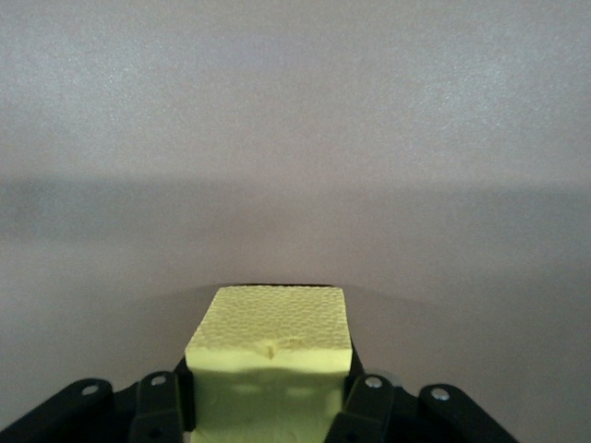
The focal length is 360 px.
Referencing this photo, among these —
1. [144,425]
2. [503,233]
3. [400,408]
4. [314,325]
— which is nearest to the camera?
[144,425]

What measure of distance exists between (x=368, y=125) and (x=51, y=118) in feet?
0.48

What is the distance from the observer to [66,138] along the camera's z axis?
165 mm

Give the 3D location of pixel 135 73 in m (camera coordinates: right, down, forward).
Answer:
(-0.073, -0.068, 0.158)

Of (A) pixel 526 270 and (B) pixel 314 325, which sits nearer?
(B) pixel 314 325

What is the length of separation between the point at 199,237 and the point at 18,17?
12.2 centimetres

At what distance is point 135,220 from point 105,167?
0.091 ft

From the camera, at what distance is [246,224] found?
0.17m

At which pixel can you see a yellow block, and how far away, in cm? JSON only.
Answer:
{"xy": [270, 344], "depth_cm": 12.3}

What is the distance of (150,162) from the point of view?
0.17 metres

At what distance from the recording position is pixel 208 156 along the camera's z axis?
16.5 centimetres

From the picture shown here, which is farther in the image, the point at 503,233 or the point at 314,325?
the point at 503,233

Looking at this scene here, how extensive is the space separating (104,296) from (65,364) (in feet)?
0.15

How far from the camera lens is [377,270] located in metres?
0.17

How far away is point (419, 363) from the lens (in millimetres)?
184

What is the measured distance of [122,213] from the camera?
17.2cm

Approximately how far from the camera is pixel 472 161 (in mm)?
163

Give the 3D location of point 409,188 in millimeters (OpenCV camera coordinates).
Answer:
(52, -17, 167)
